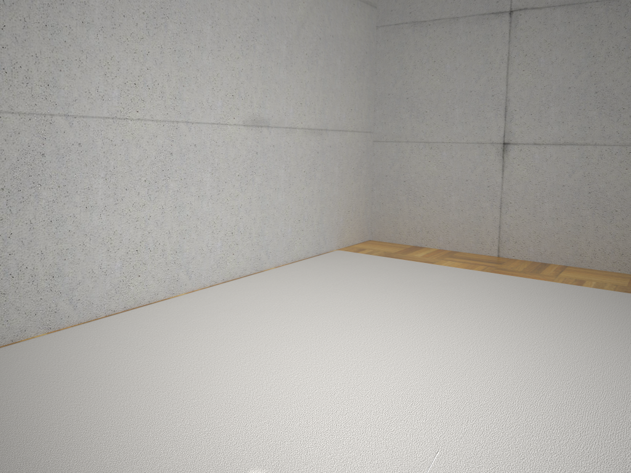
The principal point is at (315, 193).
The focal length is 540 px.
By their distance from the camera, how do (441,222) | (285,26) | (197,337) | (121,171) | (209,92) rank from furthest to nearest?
(441,222)
(285,26)
(209,92)
(121,171)
(197,337)

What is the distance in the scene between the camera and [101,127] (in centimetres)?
317

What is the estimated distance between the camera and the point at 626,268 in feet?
15.3

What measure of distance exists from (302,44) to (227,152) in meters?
1.33

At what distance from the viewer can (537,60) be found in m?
4.94

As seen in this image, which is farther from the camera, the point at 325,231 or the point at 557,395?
the point at 325,231

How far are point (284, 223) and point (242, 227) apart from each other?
54 centimetres

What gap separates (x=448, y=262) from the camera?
195 inches

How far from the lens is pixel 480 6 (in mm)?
5198

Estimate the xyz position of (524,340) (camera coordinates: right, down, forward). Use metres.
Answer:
(1.16, 0.81, 3.01)

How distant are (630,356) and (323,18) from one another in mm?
3614

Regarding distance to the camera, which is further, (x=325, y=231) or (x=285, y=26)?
(x=325, y=231)

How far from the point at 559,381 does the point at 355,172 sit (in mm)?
3431

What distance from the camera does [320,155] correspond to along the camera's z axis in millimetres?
5093

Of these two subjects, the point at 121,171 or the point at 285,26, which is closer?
the point at 121,171

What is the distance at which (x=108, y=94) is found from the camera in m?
3.19

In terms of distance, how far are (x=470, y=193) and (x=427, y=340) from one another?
2.68 metres

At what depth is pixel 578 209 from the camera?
4834 mm

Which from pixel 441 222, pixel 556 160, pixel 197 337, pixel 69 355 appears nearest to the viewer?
pixel 69 355

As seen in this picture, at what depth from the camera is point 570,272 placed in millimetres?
4659

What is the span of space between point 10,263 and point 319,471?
1.95 m

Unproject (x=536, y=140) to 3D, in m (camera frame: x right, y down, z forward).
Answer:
(2.03, -0.48, 4.99)

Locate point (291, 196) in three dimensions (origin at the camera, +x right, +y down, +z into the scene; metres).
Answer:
(-0.21, 0.03, 4.77)
